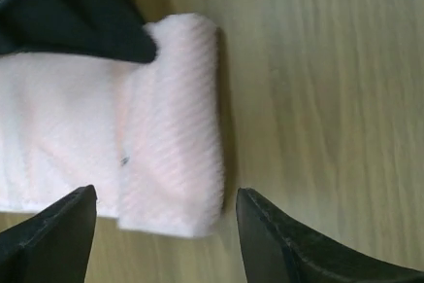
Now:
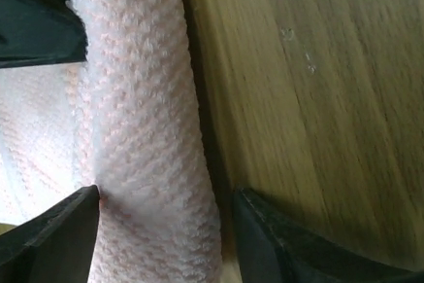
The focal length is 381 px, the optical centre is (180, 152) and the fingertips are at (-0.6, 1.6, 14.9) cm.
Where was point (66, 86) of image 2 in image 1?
[108, 84]
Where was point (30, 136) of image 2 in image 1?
[48, 124]
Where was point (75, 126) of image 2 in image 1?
[108, 118]
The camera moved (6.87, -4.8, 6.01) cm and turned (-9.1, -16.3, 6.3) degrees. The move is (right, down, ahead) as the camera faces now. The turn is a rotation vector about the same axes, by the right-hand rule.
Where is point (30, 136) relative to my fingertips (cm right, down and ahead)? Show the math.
Same point in image 1: (48, 124)
Lens distortion: small
Corrected for the turn = (48, 124) rotated by (9.1, 16.3, -6.3) degrees = (154, 73)
Parallax in x = 154 - 30 = 124 px
Pixels from centre = 154 - 180 = -26 px
Depth = (focal length · move right - pixels from centre · move ahead) / parallax = (381 · 6.87 - (-26) · 6.01) / 124 = (2617.47 - (-156.26)) / 124 = 2773.73 / 124 = 22.4 cm
Right of the camera = (x - centre x) · depth / focal length = (30 - 180) · 22.4 / 381 = -8.8 cm
Down from the camera = (y - centre y) · depth / focal length = (136 - 152) · 22.4 / 381 = -0.9 cm
Offset = (right, down, depth) - fingertips = (-8.8, -0.9, 22.4) - (-0.6, 1.6, 14.9) = (-8.2, -2.5, 7.5) cm
Between the fingers? no
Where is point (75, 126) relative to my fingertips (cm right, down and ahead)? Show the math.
Same point in image 1: (108, 118)
Lens distortion: small
Corrected for the turn = (108, 118) rotated by (9.1, 16.3, -6.3) degrees = (210, 59)
Parallax in x = 210 - 75 = 135 px
Pixels from centre = 210 - 180 = 30 px
Depth = (focal length · move right - pixels from centre · move ahead) / parallax = (381 · 6.87 - 30 · 6.01) / 135 = (2617.47 - 180.3) / 135 = 2437.17 / 135 = 18.1 cm
Right of the camera = (x - centre x) · depth / focal length = (75 - 180) · 18.1 / 381 = -5.0 cm
Down from the camera = (y - centre y) · depth / focal length = (126 - 152) · 18.1 / 381 = -1.2 cm
Offset = (right, down, depth) - fingertips = (-5.0, -1.2, 18.1) - (-0.6, 1.6, 14.9) = (-4.4, -2.8, 3.2) cm
Between the fingers? no
